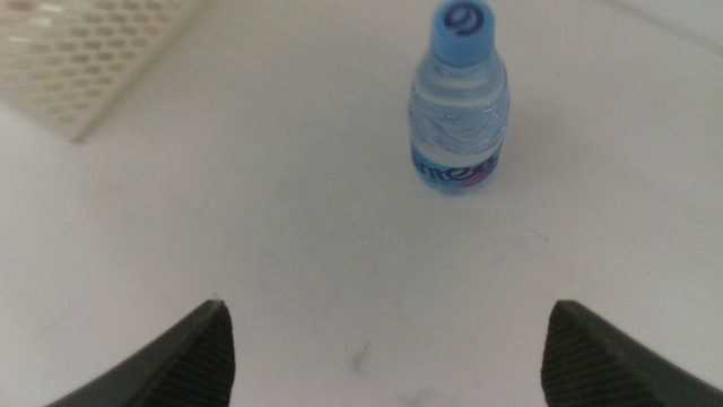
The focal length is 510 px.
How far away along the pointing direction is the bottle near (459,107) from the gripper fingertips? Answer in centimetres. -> 18.9
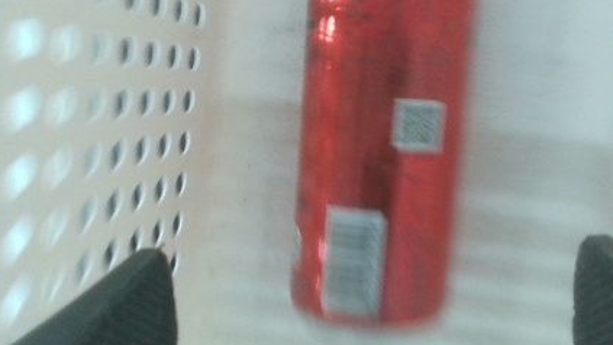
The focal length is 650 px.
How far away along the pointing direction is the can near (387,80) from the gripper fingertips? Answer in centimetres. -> 8.9
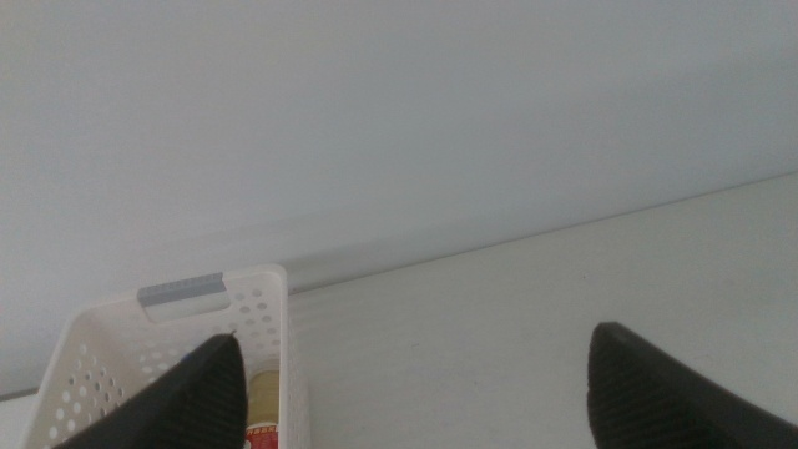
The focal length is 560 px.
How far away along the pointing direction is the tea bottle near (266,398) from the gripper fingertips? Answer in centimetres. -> 32.4
